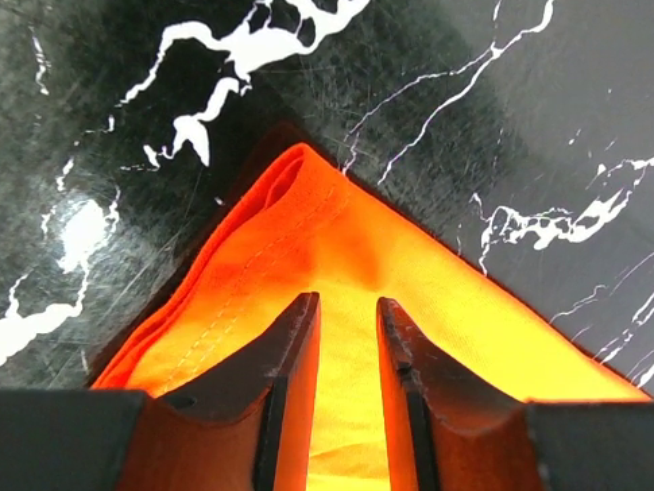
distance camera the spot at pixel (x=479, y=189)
168 millimeters
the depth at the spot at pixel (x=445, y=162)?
157 millimeters
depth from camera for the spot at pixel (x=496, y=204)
174 millimeters
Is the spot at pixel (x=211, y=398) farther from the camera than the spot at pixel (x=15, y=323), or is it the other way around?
the spot at pixel (x=15, y=323)
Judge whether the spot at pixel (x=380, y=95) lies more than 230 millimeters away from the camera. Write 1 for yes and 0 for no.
0
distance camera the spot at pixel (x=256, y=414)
67 millimeters
